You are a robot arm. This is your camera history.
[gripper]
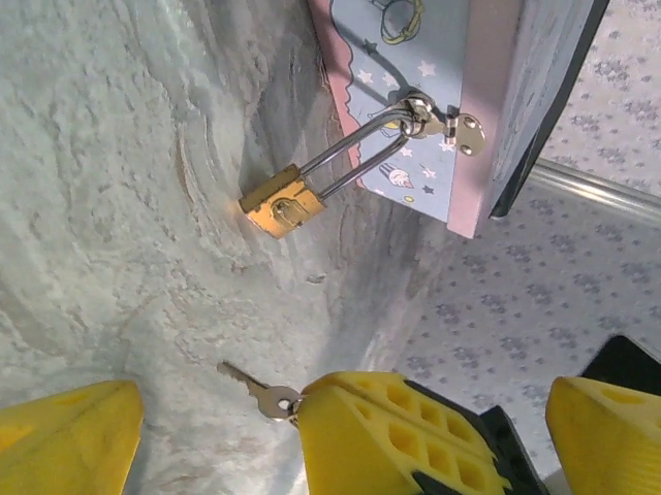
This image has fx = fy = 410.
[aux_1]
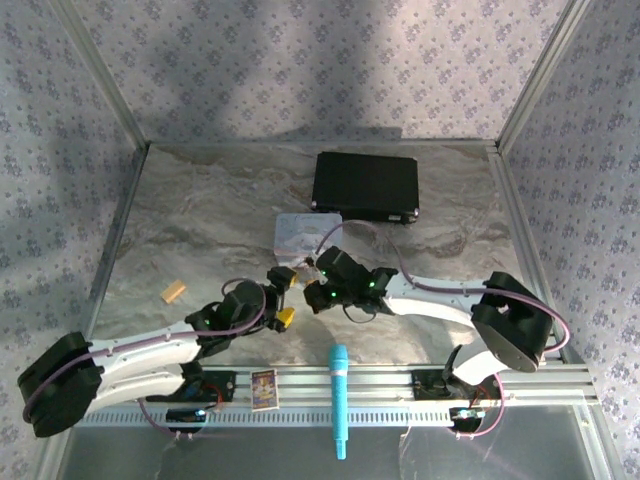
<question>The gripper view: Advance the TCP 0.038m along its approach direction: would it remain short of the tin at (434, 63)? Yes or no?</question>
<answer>Yes.</answer>
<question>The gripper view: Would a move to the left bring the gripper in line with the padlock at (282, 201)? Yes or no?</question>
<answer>Yes.</answer>
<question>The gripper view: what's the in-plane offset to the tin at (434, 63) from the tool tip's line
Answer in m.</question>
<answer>Right by 0.03m, then up by 0.07m.</answer>
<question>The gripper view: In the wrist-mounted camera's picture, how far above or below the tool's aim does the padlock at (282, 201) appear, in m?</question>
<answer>Up by 0.02m.</answer>
